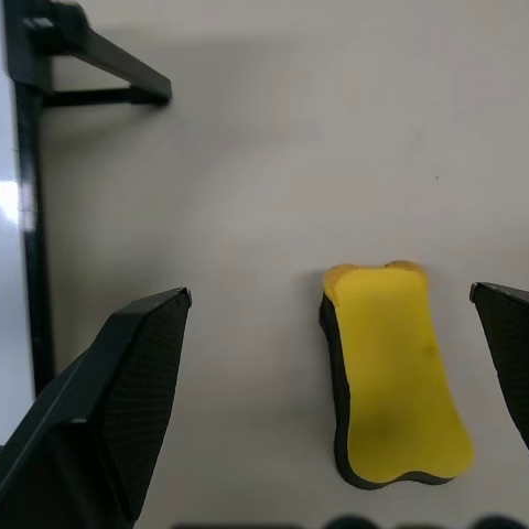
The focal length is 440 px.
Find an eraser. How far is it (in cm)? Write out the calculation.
Location: (393, 375)
Opposite edges: (383, 266), (407, 480)
Span in pixels = √((407 - 383)² + (480 - 266)²) = 215 px
Physical span ≈ 7.2 cm
Distance from the camera = focal length × physical span / span in pixels = 440 × 7.2 / 215 = 14.7 cm
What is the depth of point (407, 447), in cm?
13.9
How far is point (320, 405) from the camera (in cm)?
15.6
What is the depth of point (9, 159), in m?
0.129
